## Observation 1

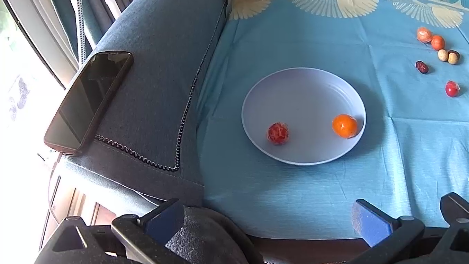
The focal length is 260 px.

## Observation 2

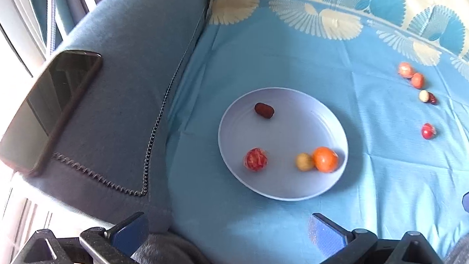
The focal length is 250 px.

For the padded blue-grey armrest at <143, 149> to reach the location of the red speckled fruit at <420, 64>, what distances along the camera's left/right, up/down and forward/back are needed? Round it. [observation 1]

right by 19in, up by 7in, forward by 7in

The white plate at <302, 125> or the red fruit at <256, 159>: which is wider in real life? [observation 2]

the white plate

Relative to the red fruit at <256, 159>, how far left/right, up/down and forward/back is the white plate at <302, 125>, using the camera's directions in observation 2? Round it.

right by 3in, up by 2in, forward by 2in

